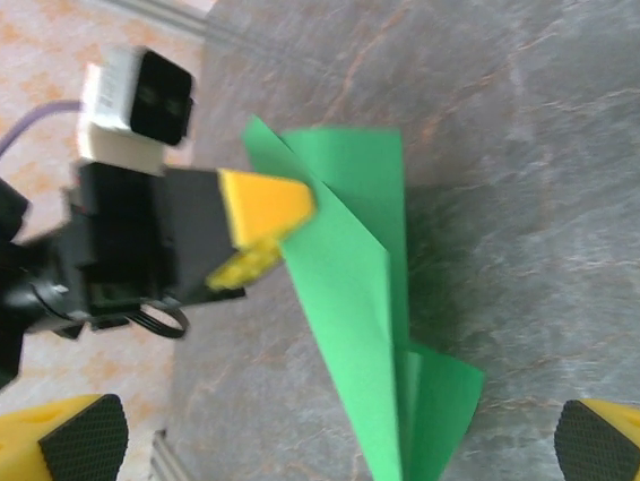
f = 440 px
how far to the paper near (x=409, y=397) from the fingertips
Report lengths in cm. Answer in JSON.
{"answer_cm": 10.5}
